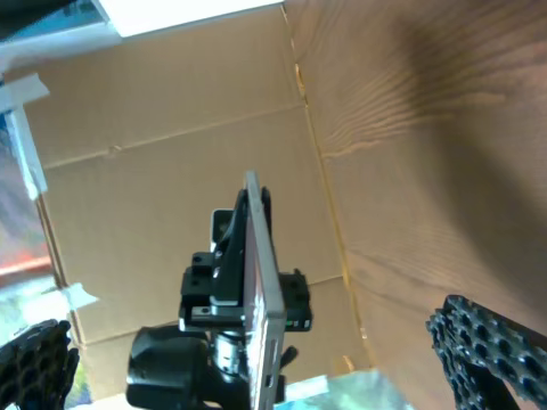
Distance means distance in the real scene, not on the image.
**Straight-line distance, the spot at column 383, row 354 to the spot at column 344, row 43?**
55.3 cm

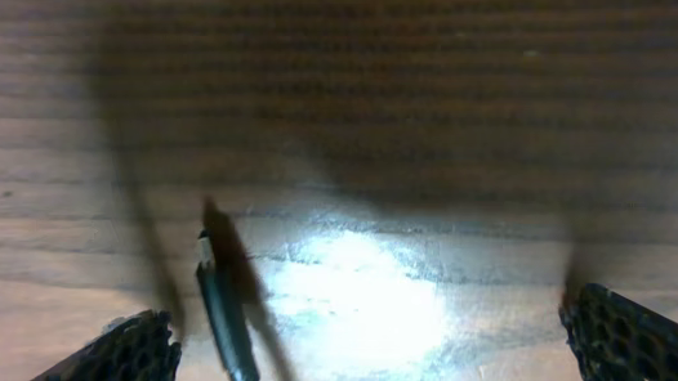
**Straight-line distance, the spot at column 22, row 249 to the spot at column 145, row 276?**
2.7 cm

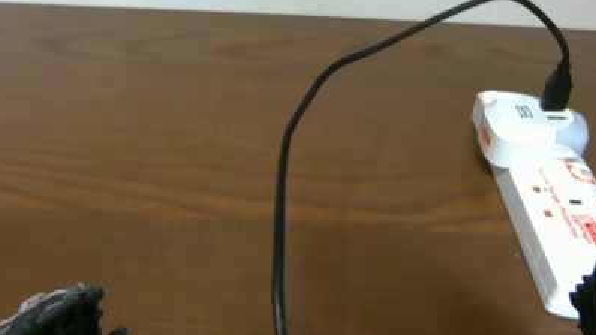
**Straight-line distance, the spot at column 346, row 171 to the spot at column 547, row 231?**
14.4 cm

